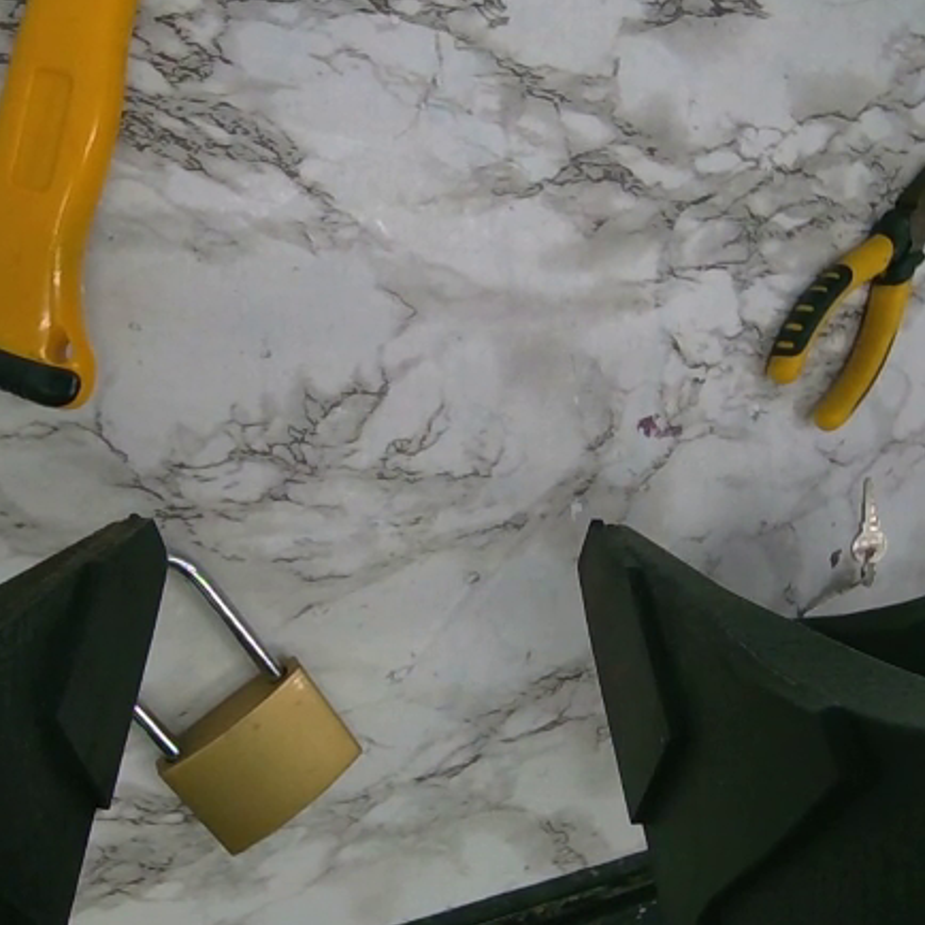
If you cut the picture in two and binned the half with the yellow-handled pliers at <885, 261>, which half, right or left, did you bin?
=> right
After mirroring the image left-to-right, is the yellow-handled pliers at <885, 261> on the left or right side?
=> left
